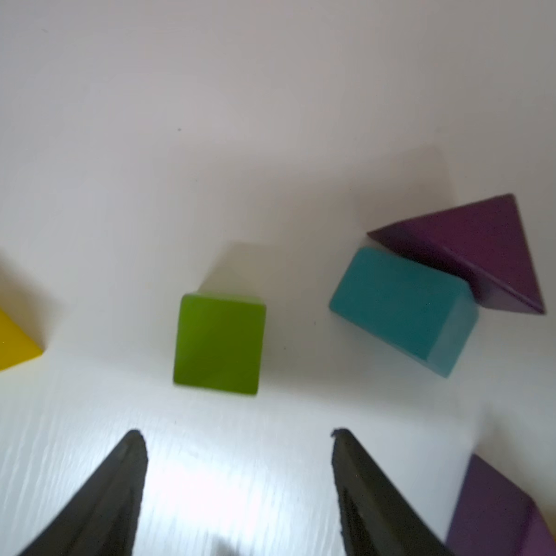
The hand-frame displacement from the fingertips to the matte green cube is 1 cm left, 2 cm up and 2 cm forward.
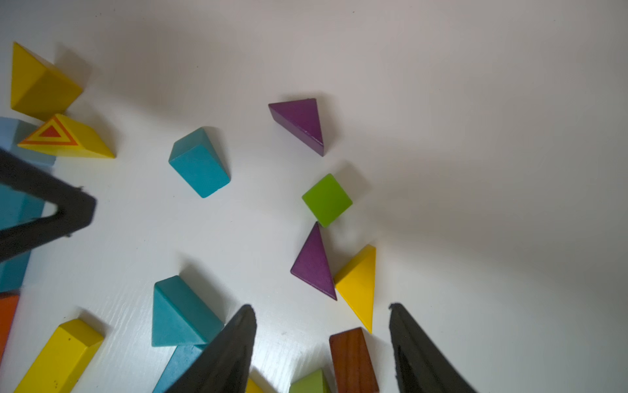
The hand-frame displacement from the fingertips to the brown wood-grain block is 3 cm right, 10 cm down and 4 cm forward.
